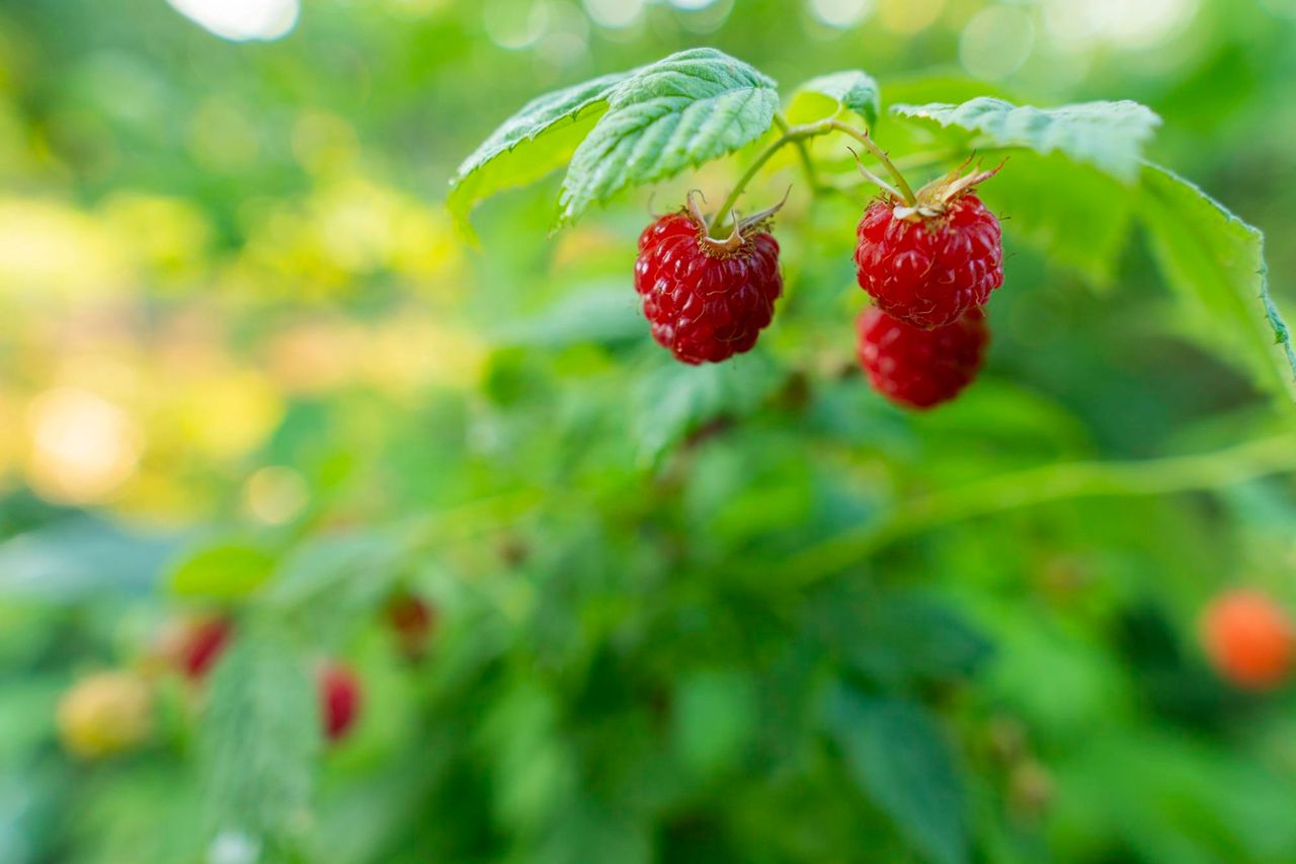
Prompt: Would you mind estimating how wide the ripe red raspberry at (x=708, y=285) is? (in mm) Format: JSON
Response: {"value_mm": 18}

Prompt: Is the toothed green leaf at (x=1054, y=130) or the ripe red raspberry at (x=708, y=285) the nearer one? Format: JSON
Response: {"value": "toothed green leaf"}

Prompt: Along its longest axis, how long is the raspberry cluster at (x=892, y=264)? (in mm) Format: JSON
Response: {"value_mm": 46}

